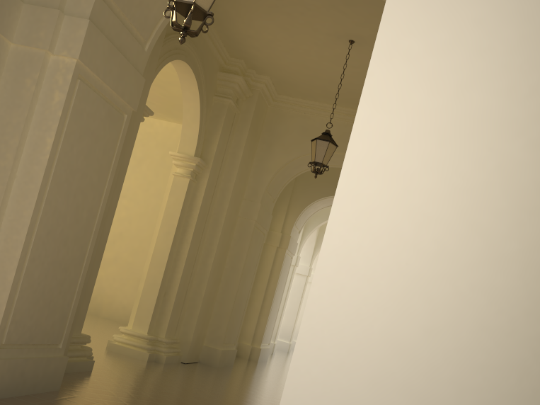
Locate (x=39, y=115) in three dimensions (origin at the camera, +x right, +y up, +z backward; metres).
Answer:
(-2.36, 0.88, -6.58)

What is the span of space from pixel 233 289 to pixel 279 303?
5.60m

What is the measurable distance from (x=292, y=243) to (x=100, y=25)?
524 inches

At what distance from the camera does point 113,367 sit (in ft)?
33.5

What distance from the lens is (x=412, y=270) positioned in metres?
1.12

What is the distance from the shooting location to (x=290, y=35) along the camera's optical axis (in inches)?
469

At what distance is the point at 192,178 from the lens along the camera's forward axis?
13.0m

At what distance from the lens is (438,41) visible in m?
1.21

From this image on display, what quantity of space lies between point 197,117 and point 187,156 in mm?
800

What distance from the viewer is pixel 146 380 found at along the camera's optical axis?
9.79 meters

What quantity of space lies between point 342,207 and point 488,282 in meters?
0.30

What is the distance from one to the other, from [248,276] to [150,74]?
22.0 feet

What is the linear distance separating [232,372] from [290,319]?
543 inches

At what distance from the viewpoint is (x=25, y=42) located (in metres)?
6.64

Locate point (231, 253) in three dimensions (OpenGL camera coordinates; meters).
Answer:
(-0.92, -1.20, -14.70)

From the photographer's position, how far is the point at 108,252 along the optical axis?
66.2 ft

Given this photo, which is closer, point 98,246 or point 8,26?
point 8,26

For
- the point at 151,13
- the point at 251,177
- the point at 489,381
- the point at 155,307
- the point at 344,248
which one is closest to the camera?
the point at 489,381

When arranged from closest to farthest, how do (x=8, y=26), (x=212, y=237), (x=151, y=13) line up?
1. (x=8, y=26)
2. (x=151, y=13)
3. (x=212, y=237)

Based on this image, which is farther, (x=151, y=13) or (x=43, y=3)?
(x=151, y=13)

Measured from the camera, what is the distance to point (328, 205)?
2032 centimetres

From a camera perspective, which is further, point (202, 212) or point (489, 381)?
point (202, 212)

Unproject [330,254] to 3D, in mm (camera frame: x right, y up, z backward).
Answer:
(113, -97, -1156)
